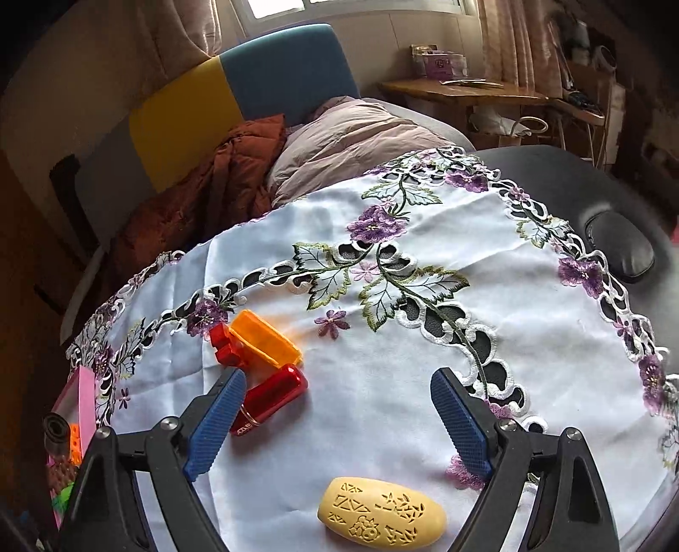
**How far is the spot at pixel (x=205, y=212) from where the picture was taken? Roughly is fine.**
51cm

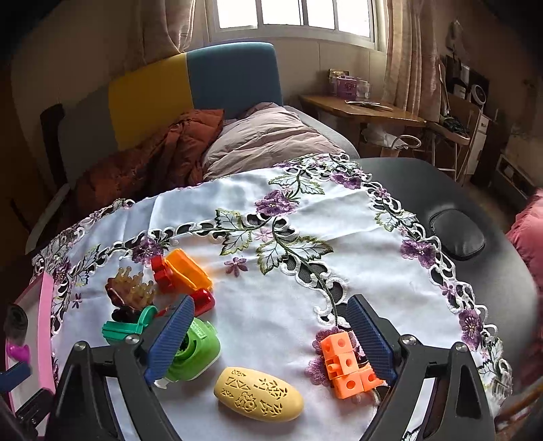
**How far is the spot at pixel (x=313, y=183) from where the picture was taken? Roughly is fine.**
35cm

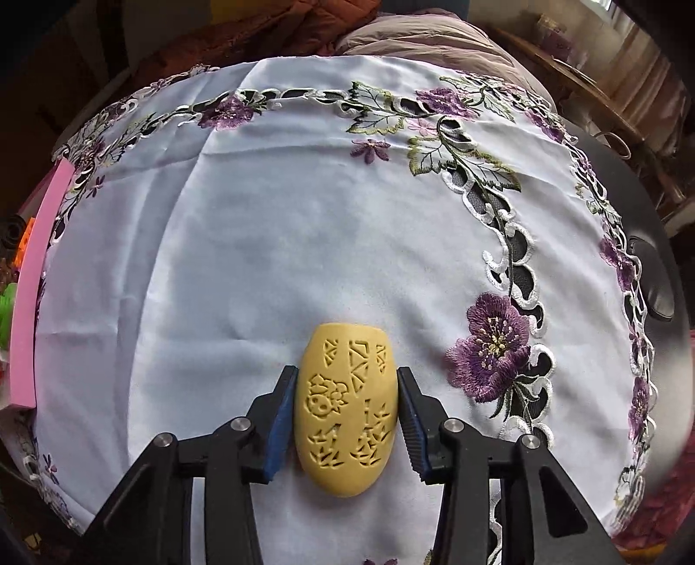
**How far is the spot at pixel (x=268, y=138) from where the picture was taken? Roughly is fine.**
17cm

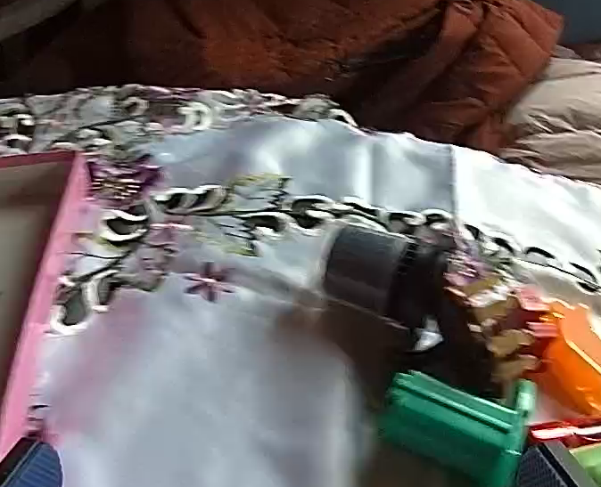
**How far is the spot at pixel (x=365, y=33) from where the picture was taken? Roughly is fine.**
66cm

